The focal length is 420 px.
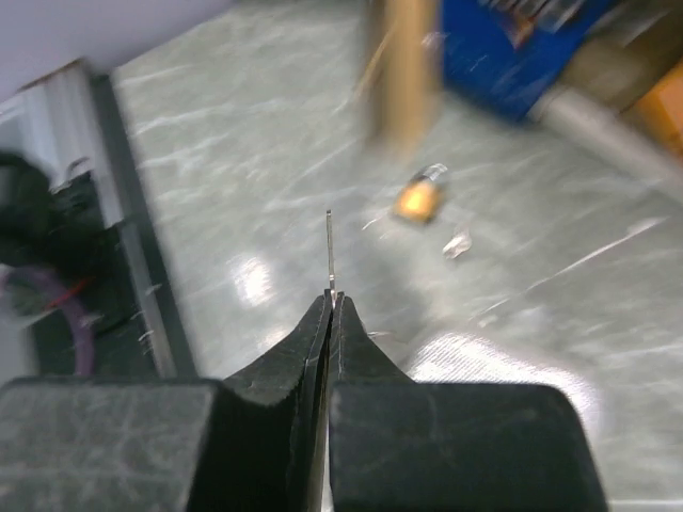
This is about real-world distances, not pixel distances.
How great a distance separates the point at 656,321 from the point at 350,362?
14.17 inches

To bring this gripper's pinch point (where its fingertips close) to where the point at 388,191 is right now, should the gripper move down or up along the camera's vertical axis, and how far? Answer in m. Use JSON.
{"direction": "up", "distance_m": 0.082}

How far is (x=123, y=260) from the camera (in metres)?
0.451

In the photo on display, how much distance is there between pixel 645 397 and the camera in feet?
1.064

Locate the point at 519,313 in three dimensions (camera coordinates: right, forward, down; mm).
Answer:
(147, 362, 51)

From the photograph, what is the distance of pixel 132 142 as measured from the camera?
20.14 inches

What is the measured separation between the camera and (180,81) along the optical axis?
1.748 ft

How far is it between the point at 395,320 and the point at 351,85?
276mm

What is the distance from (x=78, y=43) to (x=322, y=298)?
24.18 inches

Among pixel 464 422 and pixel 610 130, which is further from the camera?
pixel 610 130

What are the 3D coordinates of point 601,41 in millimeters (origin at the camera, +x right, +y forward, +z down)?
(231, 380, -195)

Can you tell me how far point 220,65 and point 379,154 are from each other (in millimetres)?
252

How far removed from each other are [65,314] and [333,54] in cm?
41.5

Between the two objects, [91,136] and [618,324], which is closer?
[618,324]

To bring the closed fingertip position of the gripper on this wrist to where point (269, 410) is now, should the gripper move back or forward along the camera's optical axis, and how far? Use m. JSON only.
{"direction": "back", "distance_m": 0.107}

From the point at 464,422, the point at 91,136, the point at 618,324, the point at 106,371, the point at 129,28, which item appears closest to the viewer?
the point at 464,422

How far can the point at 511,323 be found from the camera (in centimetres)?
36.1

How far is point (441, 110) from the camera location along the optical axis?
17.66 inches

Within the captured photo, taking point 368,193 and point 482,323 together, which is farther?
point 368,193

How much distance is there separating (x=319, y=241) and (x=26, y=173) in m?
0.262

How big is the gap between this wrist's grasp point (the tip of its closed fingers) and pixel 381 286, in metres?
0.246

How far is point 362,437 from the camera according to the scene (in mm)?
31

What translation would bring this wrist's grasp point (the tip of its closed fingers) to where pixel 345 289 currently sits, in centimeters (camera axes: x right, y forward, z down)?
(0.2, 24.8, 1.5)

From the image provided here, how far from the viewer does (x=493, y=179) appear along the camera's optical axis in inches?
16.15

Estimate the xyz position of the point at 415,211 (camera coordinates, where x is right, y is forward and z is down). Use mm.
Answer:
(63, 398, -40)

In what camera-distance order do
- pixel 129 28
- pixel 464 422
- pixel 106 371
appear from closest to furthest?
pixel 464 422 < pixel 106 371 < pixel 129 28

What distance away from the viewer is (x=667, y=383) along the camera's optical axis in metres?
0.325
